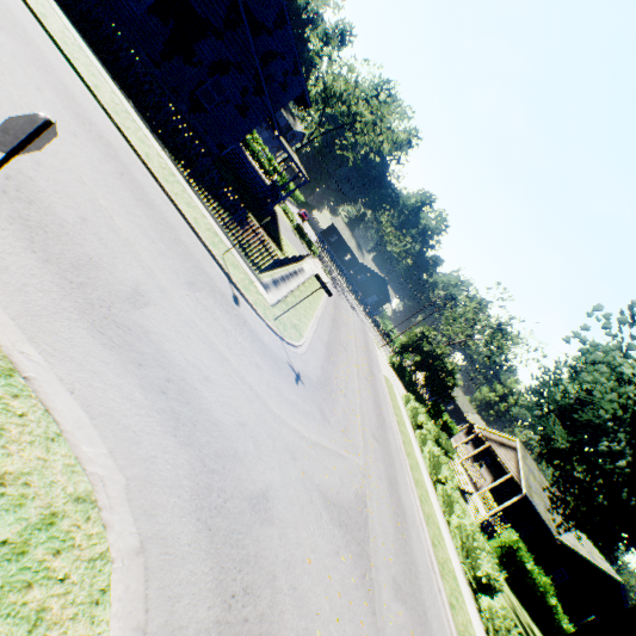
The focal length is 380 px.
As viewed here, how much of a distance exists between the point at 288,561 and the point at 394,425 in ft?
61.3

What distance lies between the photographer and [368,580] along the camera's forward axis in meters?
8.84

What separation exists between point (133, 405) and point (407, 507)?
43.3ft

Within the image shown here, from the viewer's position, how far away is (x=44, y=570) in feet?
11.7

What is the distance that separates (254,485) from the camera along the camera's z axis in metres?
7.23

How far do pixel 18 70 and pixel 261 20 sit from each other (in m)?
24.7

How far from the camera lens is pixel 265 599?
5.74 metres

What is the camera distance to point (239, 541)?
5999mm

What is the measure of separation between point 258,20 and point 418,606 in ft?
115

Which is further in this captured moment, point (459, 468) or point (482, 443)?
point (482, 443)

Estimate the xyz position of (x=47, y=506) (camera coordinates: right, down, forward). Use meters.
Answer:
(-2.63, 1.83, 3.89)

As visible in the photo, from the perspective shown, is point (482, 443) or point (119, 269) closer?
point (119, 269)

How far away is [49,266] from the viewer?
6.07 meters

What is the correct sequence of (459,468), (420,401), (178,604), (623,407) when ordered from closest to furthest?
(178,604) < (623,407) < (459,468) < (420,401)

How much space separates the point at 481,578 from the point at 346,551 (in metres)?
11.3

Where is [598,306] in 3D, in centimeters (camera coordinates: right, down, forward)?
(1326, -58, 1744)

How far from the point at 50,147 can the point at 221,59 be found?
15760mm

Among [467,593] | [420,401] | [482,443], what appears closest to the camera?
[467,593]

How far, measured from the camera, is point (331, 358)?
65.2ft

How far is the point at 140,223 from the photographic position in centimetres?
976

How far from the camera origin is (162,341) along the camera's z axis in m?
7.49

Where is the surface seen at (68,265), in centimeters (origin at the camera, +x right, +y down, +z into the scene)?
(-410, -87, 647)

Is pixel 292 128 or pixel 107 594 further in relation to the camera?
pixel 292 128
